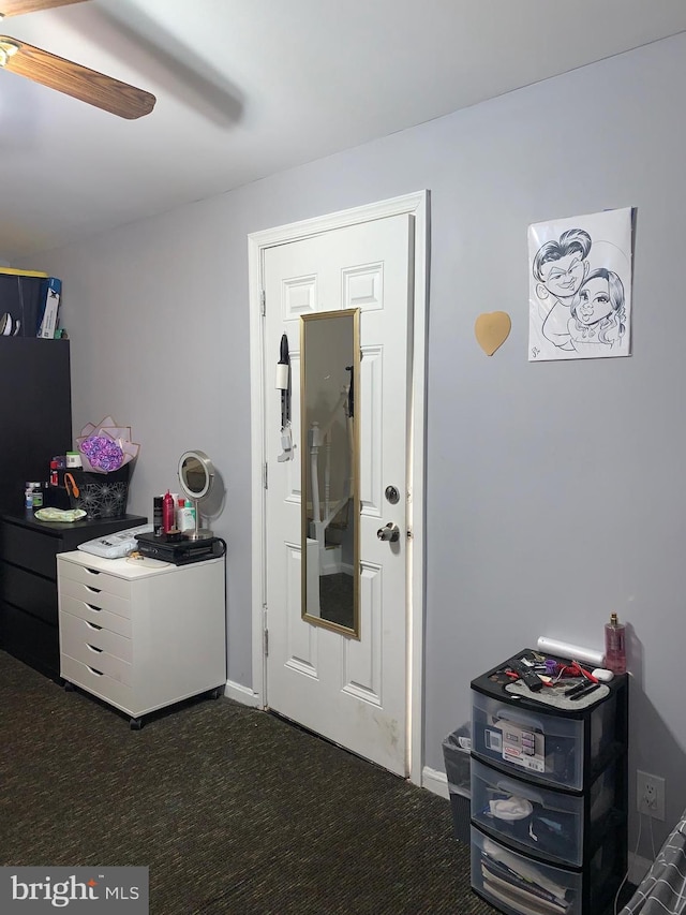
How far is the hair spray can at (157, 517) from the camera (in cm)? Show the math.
Endpoints: (158, 496), (157, 535)
Real size ≈ 18.7 cm
Size in pixels = √((158 − 157)² + (535 − 496)²) = 39 px
Focal length ≈ 700 px
Distance = focal length × real size / size in pixels = 700 × 18.7 / 39 = 335.6 cm
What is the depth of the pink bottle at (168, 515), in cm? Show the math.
Endpoints: (168, 491), (168, 534)
Real size ≈ 20.1 cm
Size in pixels = 534 − 491 = 43 px
Distance = focal length × real size / size in pixels = 700 × 20.1 / 43 = 327.2 cm
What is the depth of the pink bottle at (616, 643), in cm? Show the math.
Endpoints: (615, 612), (615, 674)
Real size ≈ 17.9 cm
Size in pixels = 674 − 612 = 62 px
Distance = focal length × real size / size in pixels = 700 × 17.9 / 62 = 202.1 cm
